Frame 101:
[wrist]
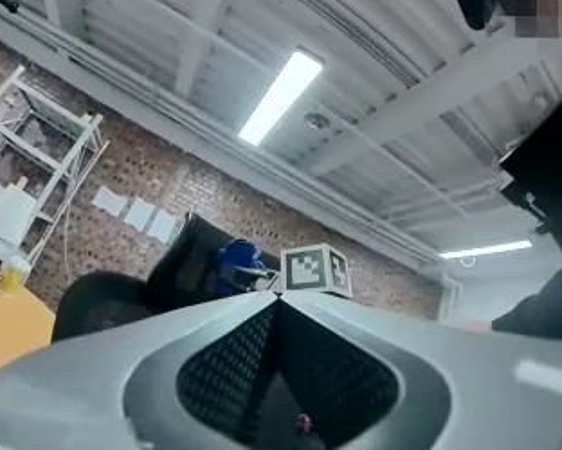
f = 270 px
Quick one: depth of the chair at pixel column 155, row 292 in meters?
About 0.38 m.
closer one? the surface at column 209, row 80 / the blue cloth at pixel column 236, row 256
It looks like the blue cloth at pixel column 236, row 256 is nearer.
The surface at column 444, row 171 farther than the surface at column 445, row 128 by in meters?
Around 0.57 m deeper.
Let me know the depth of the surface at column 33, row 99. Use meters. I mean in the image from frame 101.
Approximately 1.86 m.
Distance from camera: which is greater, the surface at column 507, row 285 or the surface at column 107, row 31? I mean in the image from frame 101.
That's the surface at column 507, row 285.
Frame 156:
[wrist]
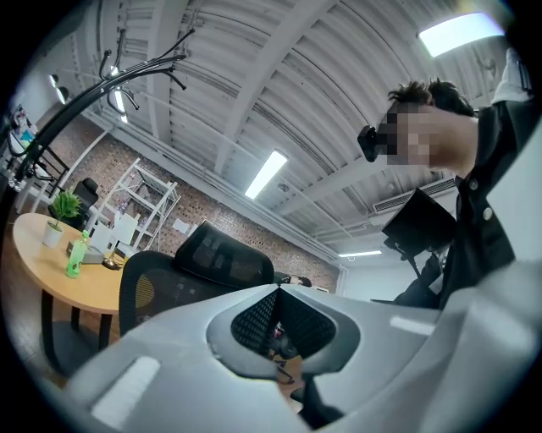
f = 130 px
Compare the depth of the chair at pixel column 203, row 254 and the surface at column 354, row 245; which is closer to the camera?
The chair at pixel column 203, row 254 is closest.
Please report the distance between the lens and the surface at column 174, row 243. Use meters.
Close to 2.13 m.
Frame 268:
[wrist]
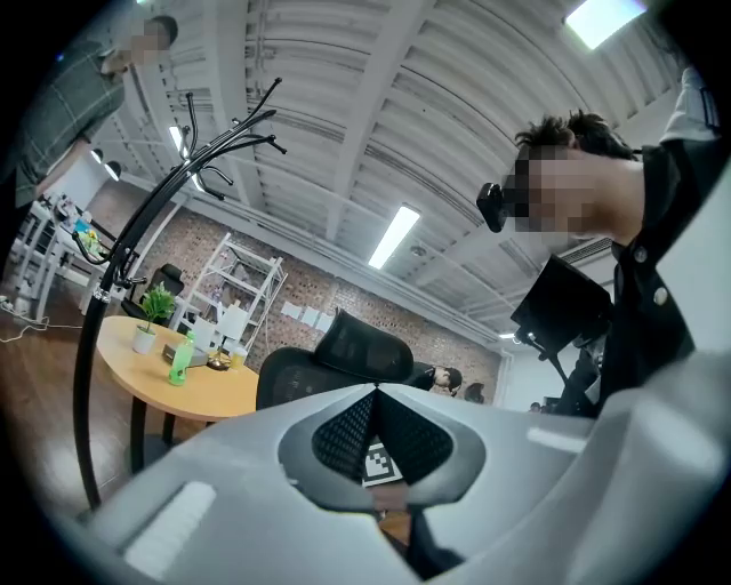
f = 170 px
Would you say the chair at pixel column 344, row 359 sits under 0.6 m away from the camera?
yep
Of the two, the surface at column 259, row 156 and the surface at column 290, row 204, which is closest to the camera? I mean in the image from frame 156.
The surface at column 259, row 156, I think.
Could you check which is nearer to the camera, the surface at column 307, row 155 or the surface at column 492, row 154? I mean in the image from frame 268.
That would be the surface at column 492, row 154.
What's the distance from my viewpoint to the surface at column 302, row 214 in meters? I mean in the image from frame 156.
That's 3.22 m.
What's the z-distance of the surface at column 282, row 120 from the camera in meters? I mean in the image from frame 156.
1.50 m.
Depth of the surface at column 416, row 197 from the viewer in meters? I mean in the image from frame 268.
The depth is 1.85 m.
